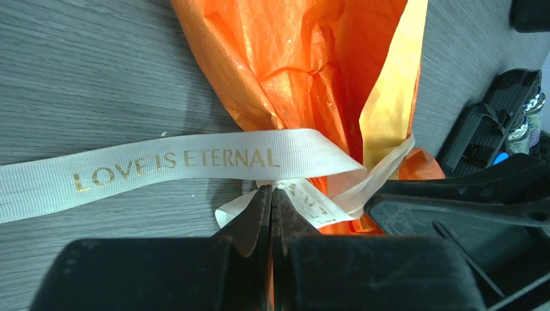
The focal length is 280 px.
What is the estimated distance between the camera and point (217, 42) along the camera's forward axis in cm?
11.8

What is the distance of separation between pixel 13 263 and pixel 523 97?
0.60 meters

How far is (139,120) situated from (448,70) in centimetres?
36.2

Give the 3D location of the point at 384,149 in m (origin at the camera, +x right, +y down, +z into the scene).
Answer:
(0.066, -0.004, 0.169)

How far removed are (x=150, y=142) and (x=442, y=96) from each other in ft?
1.19

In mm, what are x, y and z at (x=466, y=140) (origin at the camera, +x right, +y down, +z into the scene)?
(286, -24, 415)

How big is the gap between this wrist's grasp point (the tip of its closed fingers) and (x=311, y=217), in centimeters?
3.0

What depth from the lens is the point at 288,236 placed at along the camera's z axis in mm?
79

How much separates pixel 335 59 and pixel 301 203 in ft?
0.29

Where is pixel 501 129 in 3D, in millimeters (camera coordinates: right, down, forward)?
(342, -41, 418)

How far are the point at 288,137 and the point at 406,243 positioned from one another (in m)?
0.11

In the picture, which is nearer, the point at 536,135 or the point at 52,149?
the point at 52,149

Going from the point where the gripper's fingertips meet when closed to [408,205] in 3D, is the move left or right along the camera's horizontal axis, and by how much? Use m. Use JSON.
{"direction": "right", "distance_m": 0.074}

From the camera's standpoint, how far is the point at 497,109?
17.48 inches

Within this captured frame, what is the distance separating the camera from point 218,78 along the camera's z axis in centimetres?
13.5

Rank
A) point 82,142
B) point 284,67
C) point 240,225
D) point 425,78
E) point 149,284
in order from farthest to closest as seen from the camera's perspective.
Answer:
point 425,78 → point 284,67 → point 82,142 → point 240,225 → point 149,284

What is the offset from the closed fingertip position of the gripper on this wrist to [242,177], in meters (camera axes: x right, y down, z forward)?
(-0.014, -0.007, 0.001)

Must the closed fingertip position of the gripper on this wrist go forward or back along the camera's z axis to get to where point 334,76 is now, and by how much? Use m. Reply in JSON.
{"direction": "forward", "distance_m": 0.020}

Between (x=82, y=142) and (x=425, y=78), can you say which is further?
(x=425, y=78)

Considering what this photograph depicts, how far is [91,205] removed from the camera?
0.466ft

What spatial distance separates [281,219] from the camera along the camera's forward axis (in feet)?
0.31

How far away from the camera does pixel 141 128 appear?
14.5 centimetres

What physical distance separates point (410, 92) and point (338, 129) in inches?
1.73

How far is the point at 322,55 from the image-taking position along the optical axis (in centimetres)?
16.6

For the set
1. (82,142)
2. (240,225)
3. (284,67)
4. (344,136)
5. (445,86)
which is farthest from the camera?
(445,86)

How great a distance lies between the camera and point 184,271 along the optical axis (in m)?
0.03

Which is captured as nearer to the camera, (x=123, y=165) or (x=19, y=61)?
(x=19, y=61)
